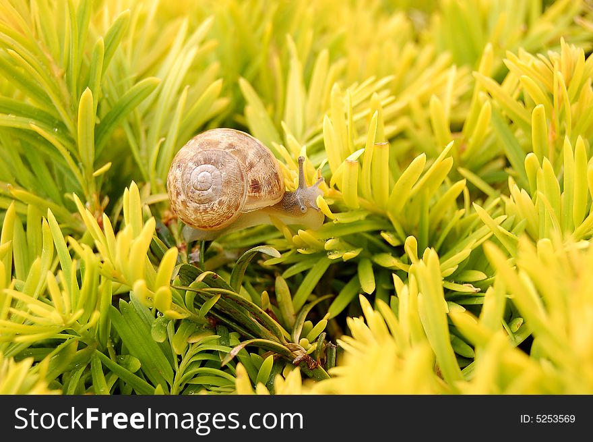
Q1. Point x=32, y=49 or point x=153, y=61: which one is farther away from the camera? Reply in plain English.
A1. Of point x=32, y=49 and point x=153, y=61, the one with the larger depth is point x=153, y=61.

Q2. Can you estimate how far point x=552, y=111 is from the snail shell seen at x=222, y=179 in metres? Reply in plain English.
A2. The estimated distance from point x=552, y=111 to the snail shell seen at x=222, y=179 is 0.074 m.

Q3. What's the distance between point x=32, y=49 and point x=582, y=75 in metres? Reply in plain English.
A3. A string stretched from point x=32, y=49 to point x=582, y=75 would measure 0.120 m.

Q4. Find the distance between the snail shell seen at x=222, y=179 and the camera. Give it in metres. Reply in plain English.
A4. The distance between the lens and the snail shell seen at x=222, y=179 is 0.182 m.

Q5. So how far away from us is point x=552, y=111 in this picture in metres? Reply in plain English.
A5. Looking through the camera, point x=552, y=111 is about 0.179 m away.

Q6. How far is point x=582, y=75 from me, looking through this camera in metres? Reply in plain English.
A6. In camera coordinates, point x=582, y=75 has a depth of 0.176 m.

